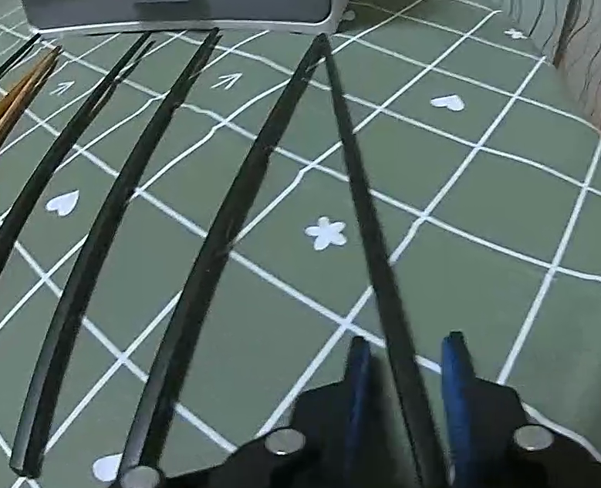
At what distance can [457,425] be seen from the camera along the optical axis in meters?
0.086

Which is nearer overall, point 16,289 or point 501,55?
point 16,289

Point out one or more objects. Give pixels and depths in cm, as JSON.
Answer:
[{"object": "black chopstick", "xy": [364, 209], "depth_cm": 16.5}]

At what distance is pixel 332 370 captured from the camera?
0.421ft

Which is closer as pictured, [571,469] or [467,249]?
[571,469]

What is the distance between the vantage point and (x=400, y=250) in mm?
152

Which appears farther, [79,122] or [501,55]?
[501,55]

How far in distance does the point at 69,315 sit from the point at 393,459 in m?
0.111

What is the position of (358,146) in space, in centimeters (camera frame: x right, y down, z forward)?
(2.3, -4.0, 18.9)

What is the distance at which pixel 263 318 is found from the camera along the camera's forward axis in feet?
0.464

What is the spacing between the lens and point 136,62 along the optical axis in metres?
0.251

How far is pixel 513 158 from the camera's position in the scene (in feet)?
0.585

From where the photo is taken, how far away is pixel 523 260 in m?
0.142

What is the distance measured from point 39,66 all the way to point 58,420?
230 mm

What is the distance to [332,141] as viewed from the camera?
0.192m

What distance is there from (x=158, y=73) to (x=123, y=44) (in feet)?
0.193

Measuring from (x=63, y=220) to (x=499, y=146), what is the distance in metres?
0.182

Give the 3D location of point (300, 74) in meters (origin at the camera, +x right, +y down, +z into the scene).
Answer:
(-0.002, -0.084, 0.226)
